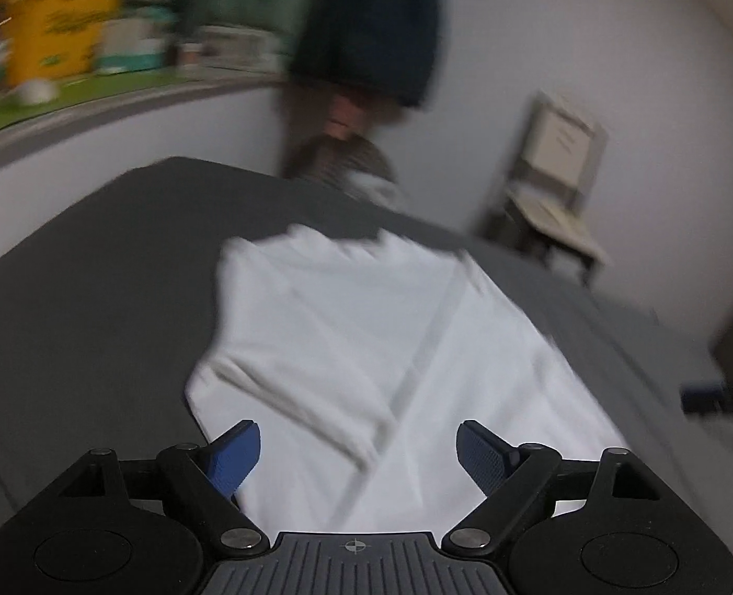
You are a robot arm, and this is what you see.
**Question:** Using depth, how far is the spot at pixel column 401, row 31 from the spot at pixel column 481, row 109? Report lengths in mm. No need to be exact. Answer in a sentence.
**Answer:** Going straight from the spot at pixel column 401, row 31 to the spot at pixel column 481, row 109 covers 600 millimetres.

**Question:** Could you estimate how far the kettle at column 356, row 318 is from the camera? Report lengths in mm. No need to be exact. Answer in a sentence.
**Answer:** I can't tell, because I don't see any kettle.

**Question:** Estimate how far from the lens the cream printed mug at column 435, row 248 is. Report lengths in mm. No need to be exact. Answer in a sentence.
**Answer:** I don't see any cream printed mug in this image.

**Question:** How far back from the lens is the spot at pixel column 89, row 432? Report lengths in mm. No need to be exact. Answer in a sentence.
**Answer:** The depth of the spot at pixel column 89, row 432 is 207 millimetres.

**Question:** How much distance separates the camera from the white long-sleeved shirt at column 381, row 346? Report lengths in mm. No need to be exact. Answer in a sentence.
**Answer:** By my estimate, the white long-sleeved shirt at column 381, row 346 is 389 millimetres from the camera.

